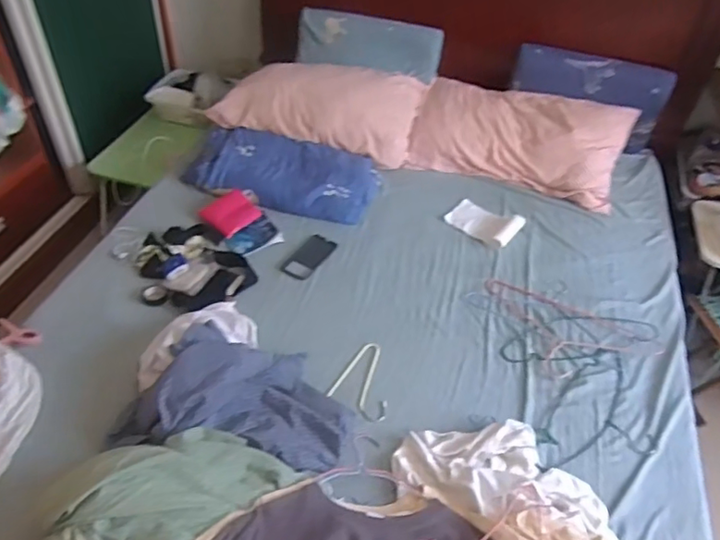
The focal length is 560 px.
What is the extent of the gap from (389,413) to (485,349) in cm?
30.0

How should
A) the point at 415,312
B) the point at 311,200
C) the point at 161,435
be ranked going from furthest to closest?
the point at 311,200
the point at 415,312
the point at 161,435

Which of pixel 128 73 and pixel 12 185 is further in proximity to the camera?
pixel 128 73

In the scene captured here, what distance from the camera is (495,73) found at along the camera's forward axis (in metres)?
2.291

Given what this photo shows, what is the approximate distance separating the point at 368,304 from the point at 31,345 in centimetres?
75.5

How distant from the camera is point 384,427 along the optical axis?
1.138 metres

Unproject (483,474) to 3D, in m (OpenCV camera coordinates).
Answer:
(0.228, 0.377, 1.033)

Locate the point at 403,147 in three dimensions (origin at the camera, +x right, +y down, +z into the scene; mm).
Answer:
(140, -394, 1803)

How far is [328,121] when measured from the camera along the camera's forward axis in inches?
69.24

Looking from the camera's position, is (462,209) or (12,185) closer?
(462,209)

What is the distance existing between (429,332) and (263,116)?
0.892 metres

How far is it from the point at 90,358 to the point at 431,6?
183.7 centimetres

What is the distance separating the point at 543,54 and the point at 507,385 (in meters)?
1.177

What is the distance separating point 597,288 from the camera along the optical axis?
58.64 inches

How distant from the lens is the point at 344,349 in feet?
4.154

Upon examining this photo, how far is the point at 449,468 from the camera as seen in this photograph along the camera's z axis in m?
1.051

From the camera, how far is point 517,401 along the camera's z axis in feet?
4.003

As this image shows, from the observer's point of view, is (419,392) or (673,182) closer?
(419,392)

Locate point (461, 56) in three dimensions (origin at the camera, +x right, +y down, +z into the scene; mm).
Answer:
(423, -886, 2334)

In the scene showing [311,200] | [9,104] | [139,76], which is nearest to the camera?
[311,200]

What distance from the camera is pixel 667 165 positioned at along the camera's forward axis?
2.050 meters

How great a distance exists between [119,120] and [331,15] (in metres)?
0.876

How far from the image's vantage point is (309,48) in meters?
2.039
